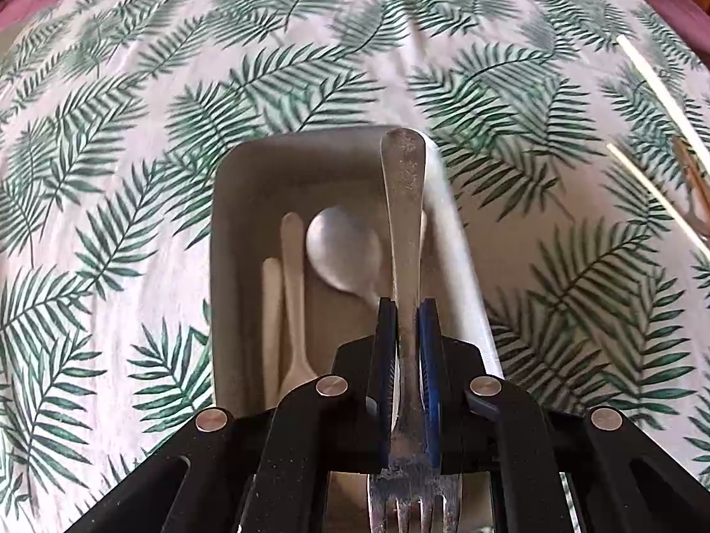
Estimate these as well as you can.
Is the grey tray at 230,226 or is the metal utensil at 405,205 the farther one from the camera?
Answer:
the grey tray
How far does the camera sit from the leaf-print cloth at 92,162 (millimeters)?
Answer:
239 millimeters
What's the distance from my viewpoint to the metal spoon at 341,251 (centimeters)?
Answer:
21.5 centimeters
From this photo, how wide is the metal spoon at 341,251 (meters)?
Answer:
0.048 meters
